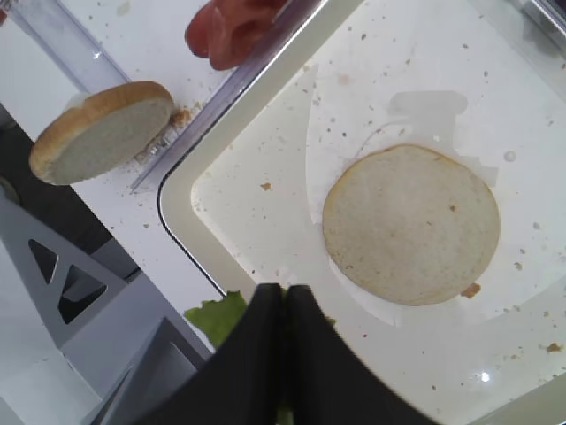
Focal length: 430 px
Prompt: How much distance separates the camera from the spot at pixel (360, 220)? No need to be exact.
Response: Around 10 in

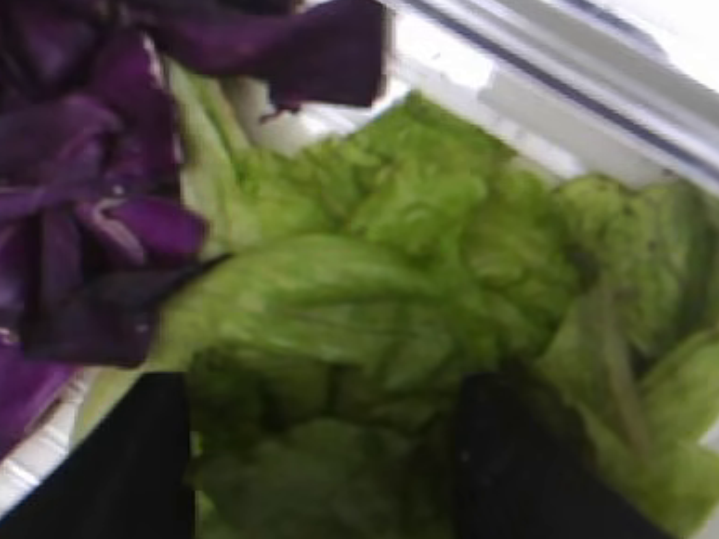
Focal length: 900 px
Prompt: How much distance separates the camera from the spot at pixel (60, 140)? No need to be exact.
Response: Around 5 in

